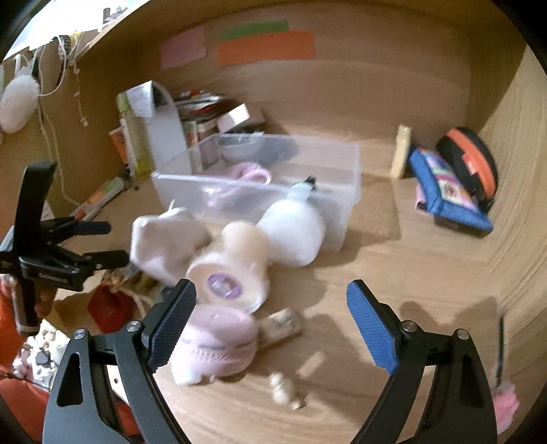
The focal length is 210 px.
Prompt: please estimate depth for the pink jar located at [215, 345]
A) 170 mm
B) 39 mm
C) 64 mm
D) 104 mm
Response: D)

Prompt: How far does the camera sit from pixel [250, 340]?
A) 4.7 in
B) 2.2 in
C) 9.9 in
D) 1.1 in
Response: A)

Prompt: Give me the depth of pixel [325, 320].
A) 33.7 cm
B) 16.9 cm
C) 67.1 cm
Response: B)

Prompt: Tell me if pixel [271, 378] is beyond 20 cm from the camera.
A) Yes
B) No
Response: B)

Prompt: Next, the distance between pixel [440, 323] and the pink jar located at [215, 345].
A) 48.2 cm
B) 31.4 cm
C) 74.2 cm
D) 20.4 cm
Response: D)

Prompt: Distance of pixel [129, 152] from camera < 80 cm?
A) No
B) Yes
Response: B)

